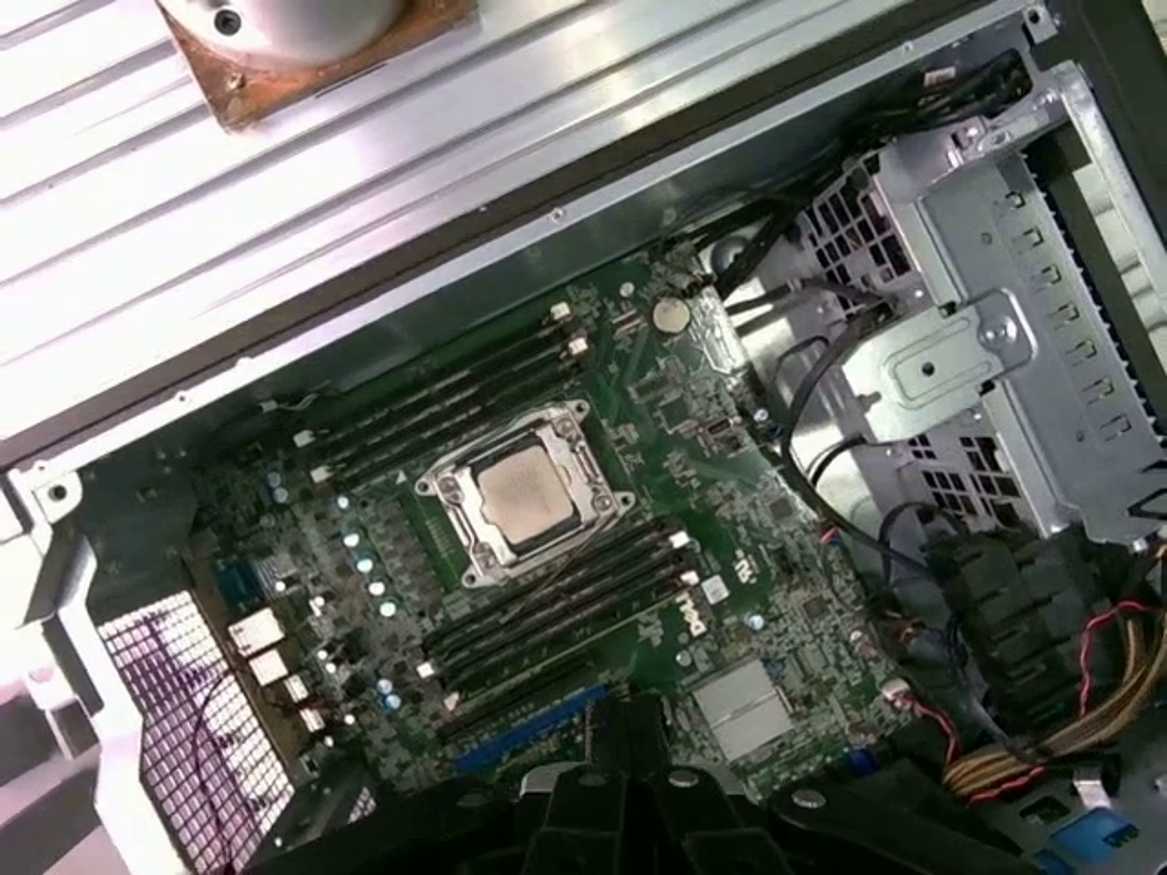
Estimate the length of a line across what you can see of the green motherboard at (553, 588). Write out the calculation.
Physical size ≈ 28.1 cm
Edge pixels: (306, 700), (783, 484)
Apparent size = √((783 − 306)² + (700 − 484)²) = 524 px
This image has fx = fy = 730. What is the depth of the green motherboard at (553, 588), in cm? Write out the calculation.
Depth = focal length × physical size ÷ apparent size = 730 × 28.1 ÷ 524 = 39.1 cm
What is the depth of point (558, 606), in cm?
39.3
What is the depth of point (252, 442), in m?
0.384
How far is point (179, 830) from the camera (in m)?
0.243
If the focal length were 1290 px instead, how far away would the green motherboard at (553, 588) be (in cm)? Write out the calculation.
Depth = focal length × physical size ÷ apparent size = 1290 × 28.1 ÷ 524 = 69.2 cm
